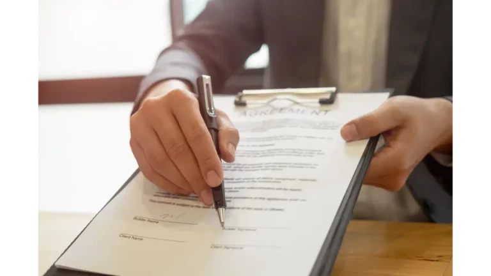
Question: What size is the metal clipboard clamp along its longest edge?
Answer: I make the metal clipboard clamp about 11.3 cm.

Question: The pen at [213, 132] — depth?
Answer: The depth is 52.3 cm.

Question: Would you mind estimating how wide the black pen barrel is?
Answer: 1.0 cm wide.

